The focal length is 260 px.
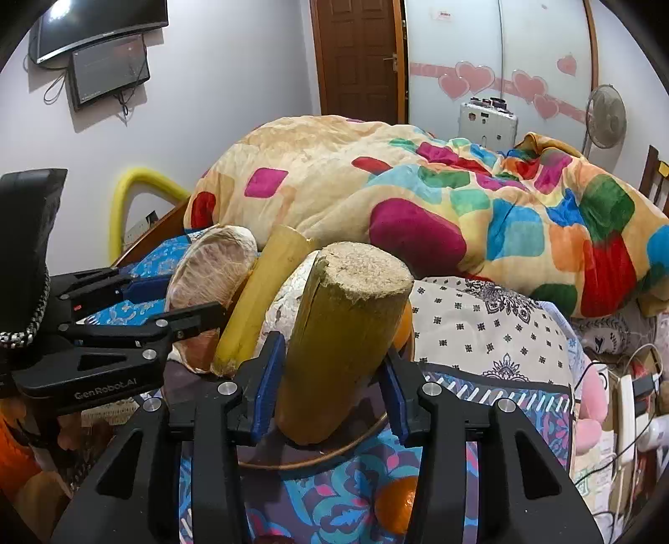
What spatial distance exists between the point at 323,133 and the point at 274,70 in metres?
1.651

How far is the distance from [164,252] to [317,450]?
0.328 meters

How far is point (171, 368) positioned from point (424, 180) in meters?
0.525

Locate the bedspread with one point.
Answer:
(335,511)

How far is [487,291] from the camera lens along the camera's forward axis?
0.214m

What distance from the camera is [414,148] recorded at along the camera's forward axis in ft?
2.247

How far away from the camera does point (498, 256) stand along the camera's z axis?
0.357m

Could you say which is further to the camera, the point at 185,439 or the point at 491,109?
the point at 491,109

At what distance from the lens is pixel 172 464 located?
0.163 feet

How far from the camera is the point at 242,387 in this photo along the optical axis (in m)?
0.076

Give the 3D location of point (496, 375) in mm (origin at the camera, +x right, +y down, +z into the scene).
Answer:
(126, 73, 153)

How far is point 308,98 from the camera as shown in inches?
86.15

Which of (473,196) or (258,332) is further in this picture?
(473,196)

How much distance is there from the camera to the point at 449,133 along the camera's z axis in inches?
58.88

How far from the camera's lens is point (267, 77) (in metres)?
1.565

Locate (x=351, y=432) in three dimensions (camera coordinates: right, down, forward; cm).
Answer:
(1.3, 8.4, 12.3)

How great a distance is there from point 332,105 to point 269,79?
828 millimetres

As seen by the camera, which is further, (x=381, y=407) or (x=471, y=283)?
(x=471, y=283)
